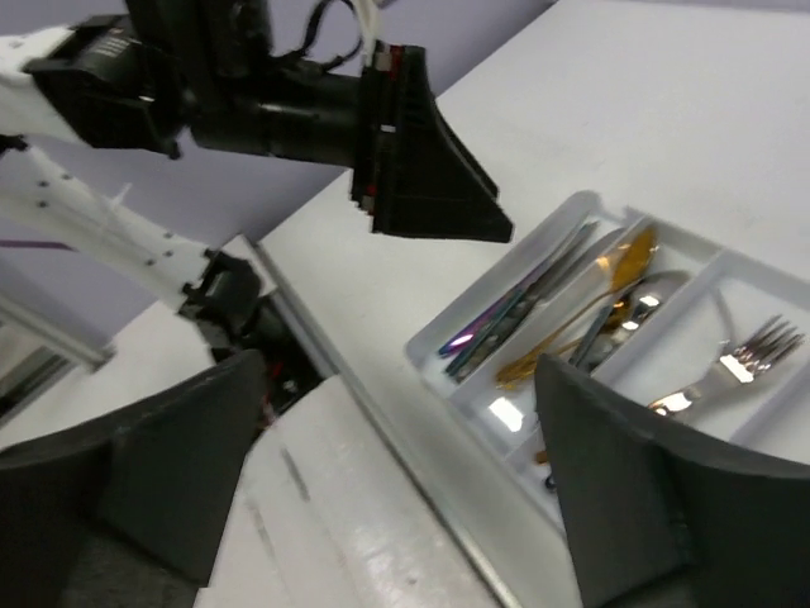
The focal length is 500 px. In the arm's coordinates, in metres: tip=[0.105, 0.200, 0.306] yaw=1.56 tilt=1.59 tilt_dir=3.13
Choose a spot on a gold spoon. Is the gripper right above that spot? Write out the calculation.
Gold spoon: pixel (634, 259)
Where the gripper would land: (586, 574)
Offset right in the picture ≈ 0.101 m
Offset up in the picture ≈ 0.244 m
Picture right, in the arm's axes = (cos(yaw), sin(yaw)) = (cos(1.56), sin(1.56)) = (0.011, 1.000)
Picture up, in the arm's axes = (-sin(yaw), cos(yaw)) = (-1.000, 0.011)
Move = offset right · picture right + offset up · picture up = 0.101 · (0.011, 1.000) + 0.244 · (-1.000, 0.011) = (-0.243, 0.104) m
New position = tip + move = (0.105, 0.200) + (-0.243, 0.104) = (-0.138, 0.304) m
Distance to move = √((-0.243)² + 0.104²) = 0.264 m
Lined up (within 0.02 m)? 0.264 ≥ 0.02, so no
